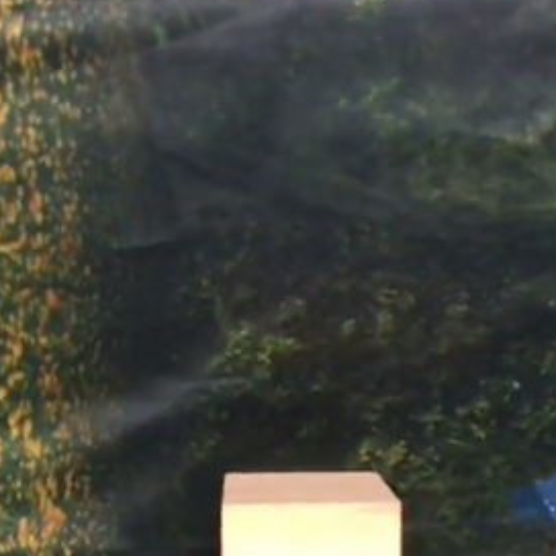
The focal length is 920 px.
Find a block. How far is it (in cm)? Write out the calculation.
Pixel: (309, 522)
Edge pixels: (221, 530), (401, 530)
Apparent size = 401 - 221 = 180 px
Actual size: about 6.0 cm
Distance from the camera = focal length * actual size / apparent size = 920 * 6.0 / 180 = 30.7 cm
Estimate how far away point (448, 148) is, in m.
0.362
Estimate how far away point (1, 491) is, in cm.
35.2
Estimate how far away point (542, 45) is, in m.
0.363
